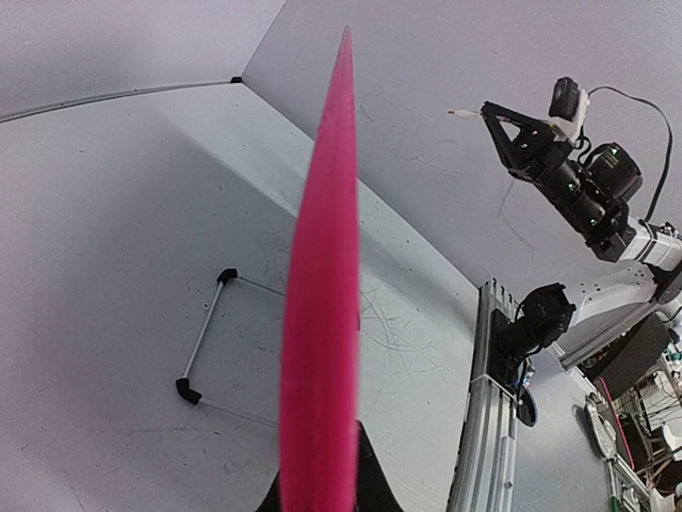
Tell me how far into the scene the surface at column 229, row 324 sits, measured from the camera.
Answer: around 35.0 centimeters
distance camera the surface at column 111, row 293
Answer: around 29.1 centimeters
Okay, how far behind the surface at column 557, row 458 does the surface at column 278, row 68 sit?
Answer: around 24.7 centimeters
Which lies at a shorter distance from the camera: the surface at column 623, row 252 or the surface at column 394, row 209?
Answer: the surface at column 623, row 252
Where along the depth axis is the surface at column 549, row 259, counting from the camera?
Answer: around 68.6 centimeters
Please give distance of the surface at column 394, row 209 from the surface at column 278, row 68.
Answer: around 41.2 centimeters
